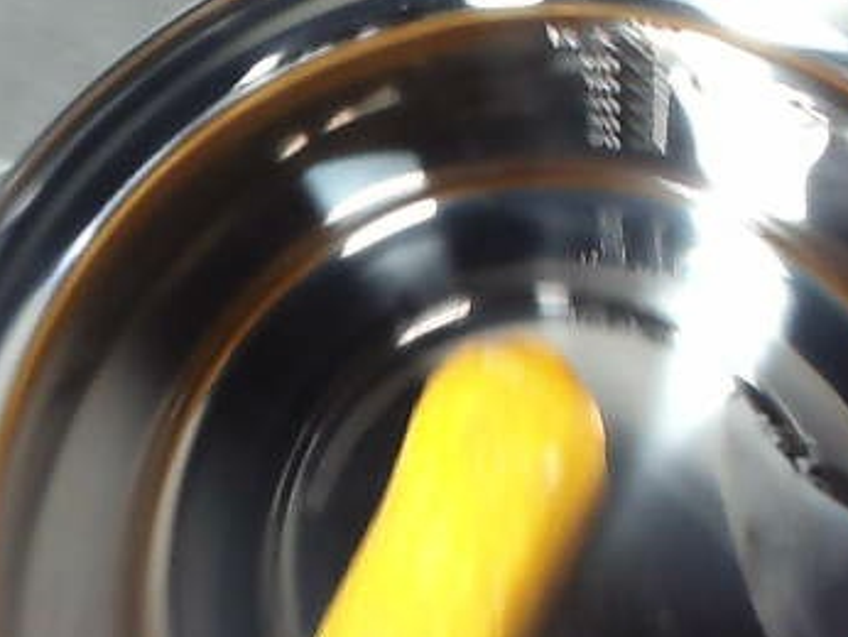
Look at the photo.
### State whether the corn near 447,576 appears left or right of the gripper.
It's right for the corn near 447,576.

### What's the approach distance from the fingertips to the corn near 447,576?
66 mm ahead.

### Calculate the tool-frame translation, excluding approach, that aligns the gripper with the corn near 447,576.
Go 20 mm to the right and 72 mm down.

